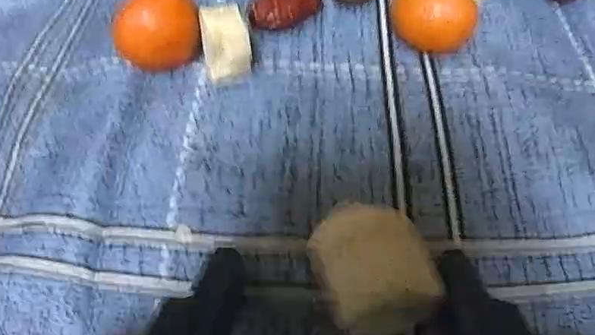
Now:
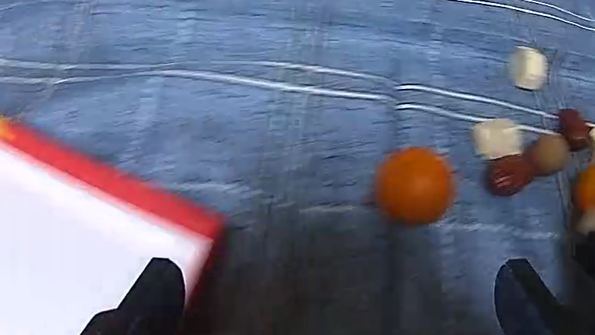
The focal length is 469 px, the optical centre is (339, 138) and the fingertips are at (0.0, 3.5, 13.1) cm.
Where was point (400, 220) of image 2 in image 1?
[141, 65]
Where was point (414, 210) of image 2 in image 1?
[148, 49]
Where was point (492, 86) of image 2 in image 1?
out of view
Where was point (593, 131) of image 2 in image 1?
out of view
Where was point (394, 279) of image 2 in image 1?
[127, 130]
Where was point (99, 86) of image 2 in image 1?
out of view
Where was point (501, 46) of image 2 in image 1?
out of view
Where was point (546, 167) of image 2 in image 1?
out of view
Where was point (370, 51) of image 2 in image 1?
out of view
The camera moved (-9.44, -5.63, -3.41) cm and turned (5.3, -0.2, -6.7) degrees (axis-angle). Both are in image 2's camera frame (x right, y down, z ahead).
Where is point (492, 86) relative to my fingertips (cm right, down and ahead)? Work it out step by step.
Same point in image 1: out of view, so can't triangulate
Depth ≈ 27.1 cm
Right of the camera ≈ 9.2 cm
Down from the camera ≈ -3.1 cm
From the fingertips = (right, down, depth) - fingertips = (9.2, -3.1, 27.1) - (0.0, 3.5, 13.1) = (9.2, -6.6, 14.0) cm
Would the fingertips close on that exact spot? no
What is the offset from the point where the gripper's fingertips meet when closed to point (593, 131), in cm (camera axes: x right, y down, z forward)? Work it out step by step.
Same point in image 1: out of view, so can't triangulate
Depth ≈ 23.9 cm
Right of the camera ≈ 14.5 cm
Down from the camera ≈ -0.4 cm
From the fingertips = (right, down, depth) - fingertips = (14.5, -0.4, 23.9) - (0.0, 3.5, 13.1) = (14.5, -3.9, 10.8) cm
Would the fingertips close on that exact spot? no
